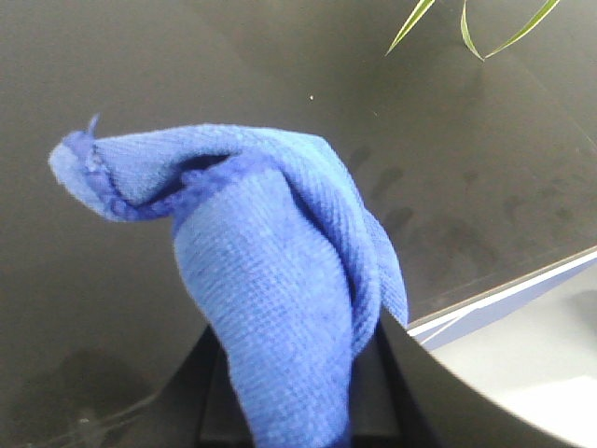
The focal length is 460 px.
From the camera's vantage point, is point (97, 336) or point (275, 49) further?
point (275, 49)

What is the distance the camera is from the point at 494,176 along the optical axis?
0.419 m

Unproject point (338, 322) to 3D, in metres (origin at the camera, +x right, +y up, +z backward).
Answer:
(0.008, -0.021, -0.086)

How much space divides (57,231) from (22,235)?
0.063ft

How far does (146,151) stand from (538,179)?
422 mm

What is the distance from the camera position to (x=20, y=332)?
26.0 cm

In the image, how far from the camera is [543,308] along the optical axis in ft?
4.406

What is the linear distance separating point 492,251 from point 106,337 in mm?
287

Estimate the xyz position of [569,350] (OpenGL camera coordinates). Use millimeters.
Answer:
(748, -392, -1286)

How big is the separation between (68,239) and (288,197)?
250 millimetres

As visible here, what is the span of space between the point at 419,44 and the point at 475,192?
7.54 inches

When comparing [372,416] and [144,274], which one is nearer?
[372,416]

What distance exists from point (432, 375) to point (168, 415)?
0.044 meters

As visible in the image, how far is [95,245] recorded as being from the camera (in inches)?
11.66

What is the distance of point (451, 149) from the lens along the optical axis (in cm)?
42.4

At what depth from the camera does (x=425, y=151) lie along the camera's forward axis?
414 mm

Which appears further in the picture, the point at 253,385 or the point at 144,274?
the point at 144,274

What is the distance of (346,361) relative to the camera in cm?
8.7

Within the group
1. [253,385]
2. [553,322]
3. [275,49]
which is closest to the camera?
[253,385]

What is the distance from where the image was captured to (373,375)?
91 millimetres

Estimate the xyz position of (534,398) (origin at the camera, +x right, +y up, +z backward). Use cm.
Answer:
(59.8, -48.1, -118.3)

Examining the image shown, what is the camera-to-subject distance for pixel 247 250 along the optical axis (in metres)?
0.079

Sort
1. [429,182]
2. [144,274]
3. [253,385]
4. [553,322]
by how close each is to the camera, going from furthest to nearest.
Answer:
[553,322], [429,182], [144,274], [253,385]
